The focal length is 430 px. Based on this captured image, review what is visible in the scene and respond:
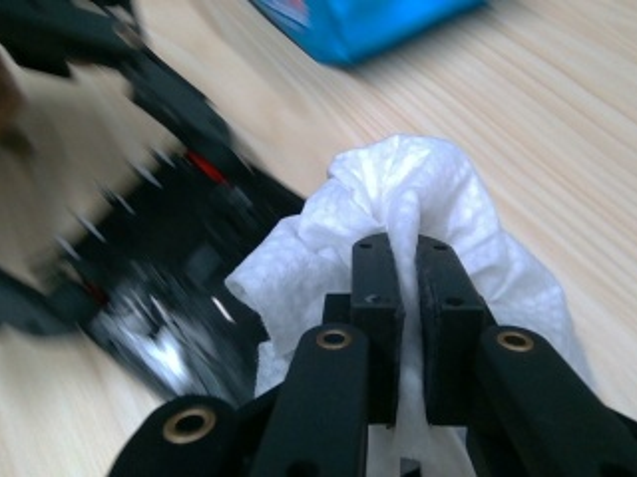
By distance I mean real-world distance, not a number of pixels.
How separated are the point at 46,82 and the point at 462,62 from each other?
21.1 centimetres

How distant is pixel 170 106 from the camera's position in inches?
5.56

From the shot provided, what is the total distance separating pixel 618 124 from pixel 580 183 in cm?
4.1

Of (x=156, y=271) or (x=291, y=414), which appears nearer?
(x=291, y=414)

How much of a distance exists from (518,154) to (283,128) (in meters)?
0.103

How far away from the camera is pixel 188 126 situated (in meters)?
0.142

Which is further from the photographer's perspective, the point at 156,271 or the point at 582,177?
the point at 582,177

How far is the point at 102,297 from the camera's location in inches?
4.87

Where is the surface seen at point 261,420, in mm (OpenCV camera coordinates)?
(-8, 26, 62)

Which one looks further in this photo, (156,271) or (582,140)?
(582,140)

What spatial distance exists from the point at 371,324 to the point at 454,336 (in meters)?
0.014

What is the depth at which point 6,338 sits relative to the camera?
0.158 meters

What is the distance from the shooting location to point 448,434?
79 mm

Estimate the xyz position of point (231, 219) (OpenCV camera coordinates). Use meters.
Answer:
(-0.025, -0.006, 0.132)

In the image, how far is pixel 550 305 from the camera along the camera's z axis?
0.308 ft

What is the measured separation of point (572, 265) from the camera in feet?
0.483

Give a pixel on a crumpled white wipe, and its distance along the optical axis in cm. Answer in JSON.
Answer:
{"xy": [413, 187], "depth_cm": 9.1}

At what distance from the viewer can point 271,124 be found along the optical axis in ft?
0.656
